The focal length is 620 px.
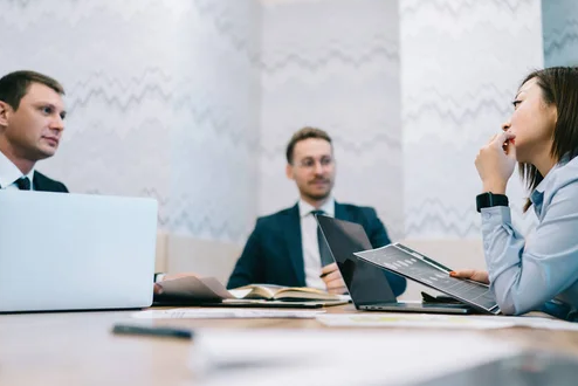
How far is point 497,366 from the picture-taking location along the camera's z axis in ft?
1.28

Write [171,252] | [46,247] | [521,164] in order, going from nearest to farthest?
[46,247], [521,164], [171,252]

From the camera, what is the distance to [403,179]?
10.7 ft

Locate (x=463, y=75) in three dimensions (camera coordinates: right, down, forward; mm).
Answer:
(829, -557, 2918)

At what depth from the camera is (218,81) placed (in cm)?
314

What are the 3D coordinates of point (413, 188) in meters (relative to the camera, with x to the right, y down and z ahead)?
(0.59, -0.02, 2.94)

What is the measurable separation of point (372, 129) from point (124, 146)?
4.55 feet

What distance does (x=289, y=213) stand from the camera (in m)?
2.78

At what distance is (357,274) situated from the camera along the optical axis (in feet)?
4.27

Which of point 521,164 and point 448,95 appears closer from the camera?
point 521,164

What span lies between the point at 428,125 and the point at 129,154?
55.0 inches

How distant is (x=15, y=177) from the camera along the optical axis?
1.87 m

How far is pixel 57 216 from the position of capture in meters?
1.07

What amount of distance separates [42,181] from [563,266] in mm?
1677

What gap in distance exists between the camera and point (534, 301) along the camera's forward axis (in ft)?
3.60

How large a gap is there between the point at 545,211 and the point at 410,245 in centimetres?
172

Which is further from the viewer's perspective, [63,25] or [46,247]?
[63,25]

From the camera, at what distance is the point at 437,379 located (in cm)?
34

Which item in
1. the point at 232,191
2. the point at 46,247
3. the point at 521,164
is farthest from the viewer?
the point at 232,191

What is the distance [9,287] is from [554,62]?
9.73ft

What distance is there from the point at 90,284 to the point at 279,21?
2.83 meters

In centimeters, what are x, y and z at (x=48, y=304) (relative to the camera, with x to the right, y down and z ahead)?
(-41, 19, 107)

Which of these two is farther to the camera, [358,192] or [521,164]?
[358,192]
